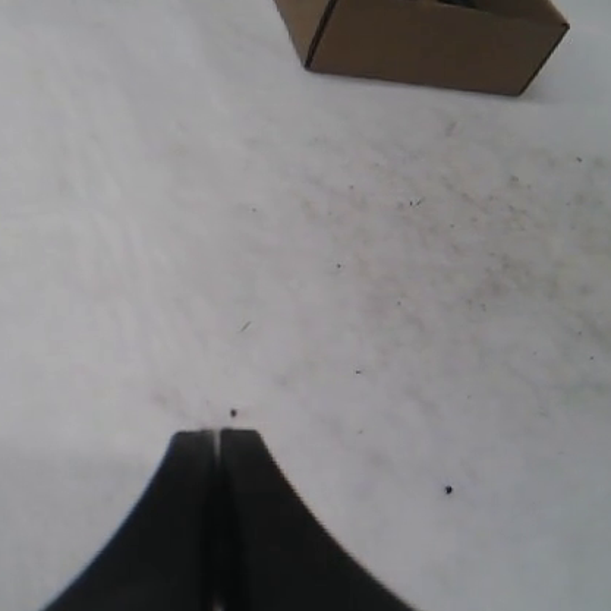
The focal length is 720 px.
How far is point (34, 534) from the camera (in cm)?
20.7
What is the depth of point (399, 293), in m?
0.309
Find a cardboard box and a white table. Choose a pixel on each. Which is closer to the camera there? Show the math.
Cardboard box: at (430, 37), depth ≈ 40.7 cm
White table: at (3, 227), depth ≈ 27.7 cm
Depths: 27.7 < 40.7
Closer to the camera: white table
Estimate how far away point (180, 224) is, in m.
0.302
